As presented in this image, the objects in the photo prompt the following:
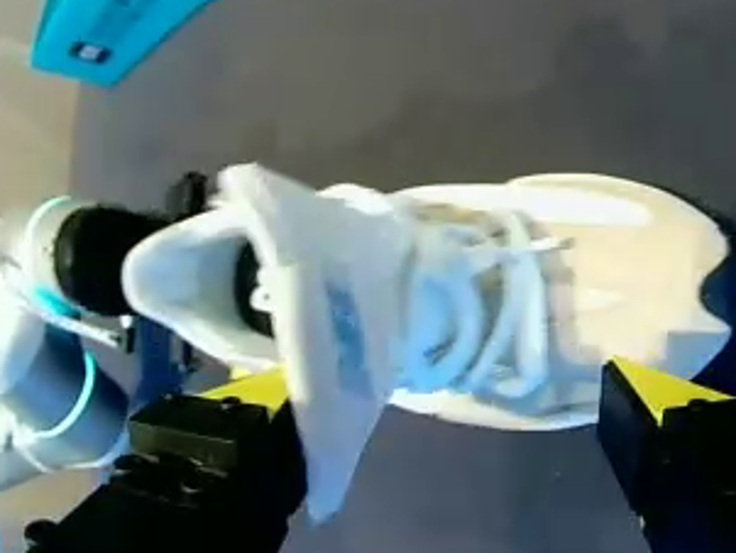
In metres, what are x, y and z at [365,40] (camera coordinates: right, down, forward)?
(-0.005, -0.149, 0.304)

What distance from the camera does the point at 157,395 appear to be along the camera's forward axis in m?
0.526

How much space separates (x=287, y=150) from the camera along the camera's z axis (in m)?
0.356

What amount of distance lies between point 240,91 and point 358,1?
14.1cm

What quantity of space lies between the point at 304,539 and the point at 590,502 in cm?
23.3

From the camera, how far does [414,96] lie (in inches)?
10.91

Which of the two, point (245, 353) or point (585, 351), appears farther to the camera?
point (245, 353)

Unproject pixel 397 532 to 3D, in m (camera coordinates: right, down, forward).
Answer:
(0.011, 0.163, 0.298)

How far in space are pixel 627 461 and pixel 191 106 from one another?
1.577 feet

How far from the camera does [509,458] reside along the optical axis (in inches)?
9.60

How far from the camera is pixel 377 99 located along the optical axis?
0.972ft

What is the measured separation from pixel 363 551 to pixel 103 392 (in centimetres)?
27.6

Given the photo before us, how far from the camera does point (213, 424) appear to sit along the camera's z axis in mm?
88

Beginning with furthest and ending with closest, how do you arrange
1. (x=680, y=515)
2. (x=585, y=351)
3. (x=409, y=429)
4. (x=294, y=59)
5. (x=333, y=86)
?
1. (x=294, y=59)
2. (x=333, y=86)
3. (x=409, y=429)
4. (x=585, y=351)
5. (x=680, y=515)

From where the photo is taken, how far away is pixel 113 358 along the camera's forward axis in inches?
24.82

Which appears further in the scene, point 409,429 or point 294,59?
point 294,59

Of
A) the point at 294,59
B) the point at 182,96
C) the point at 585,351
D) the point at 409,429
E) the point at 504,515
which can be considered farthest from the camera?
the point at 182,96

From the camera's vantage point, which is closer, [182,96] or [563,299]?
[563,299]

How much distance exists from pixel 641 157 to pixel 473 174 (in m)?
0.087

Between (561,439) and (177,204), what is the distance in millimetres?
271

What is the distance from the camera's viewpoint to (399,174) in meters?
0.286

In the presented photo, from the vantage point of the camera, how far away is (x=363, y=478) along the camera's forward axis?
0.315 m

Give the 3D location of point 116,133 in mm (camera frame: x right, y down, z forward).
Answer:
(-355, -175, 632)
